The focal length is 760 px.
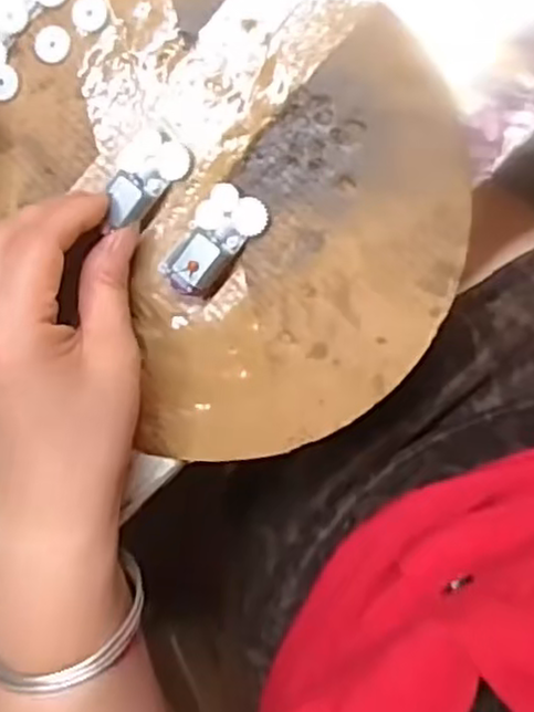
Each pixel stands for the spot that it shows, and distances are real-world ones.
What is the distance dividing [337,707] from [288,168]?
0.644 ft

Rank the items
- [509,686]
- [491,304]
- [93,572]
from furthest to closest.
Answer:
[491,304] → [93,572] → [509,686]

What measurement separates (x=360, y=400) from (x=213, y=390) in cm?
6.4

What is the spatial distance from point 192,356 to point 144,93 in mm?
120

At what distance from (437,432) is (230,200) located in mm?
178

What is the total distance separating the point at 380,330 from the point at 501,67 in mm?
121

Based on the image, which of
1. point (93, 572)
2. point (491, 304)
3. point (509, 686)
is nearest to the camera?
point (509, 686)

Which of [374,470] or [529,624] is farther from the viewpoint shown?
[374,470]

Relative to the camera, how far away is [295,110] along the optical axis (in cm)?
32.1

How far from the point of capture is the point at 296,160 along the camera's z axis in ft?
1.068

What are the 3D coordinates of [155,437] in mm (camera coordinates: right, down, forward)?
(-51, 33, 353)

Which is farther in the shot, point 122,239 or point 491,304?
point 491,304

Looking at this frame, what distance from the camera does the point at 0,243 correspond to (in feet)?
0.942

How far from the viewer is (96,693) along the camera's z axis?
0.328m

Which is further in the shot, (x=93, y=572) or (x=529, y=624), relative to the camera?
(x=93, y=572)

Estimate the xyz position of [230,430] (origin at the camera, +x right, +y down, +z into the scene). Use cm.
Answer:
(-1.7, 2.9, 35.1)

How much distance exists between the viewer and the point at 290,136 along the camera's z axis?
0.324m

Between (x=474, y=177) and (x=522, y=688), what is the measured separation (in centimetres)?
18.4

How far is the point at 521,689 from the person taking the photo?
22.6 cm

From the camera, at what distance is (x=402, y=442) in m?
0.428

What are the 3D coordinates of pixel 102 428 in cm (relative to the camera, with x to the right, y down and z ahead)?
(-6.3, 2.5, 29.6)

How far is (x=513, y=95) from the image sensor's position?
30.9 cm

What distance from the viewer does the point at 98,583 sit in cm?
30.8
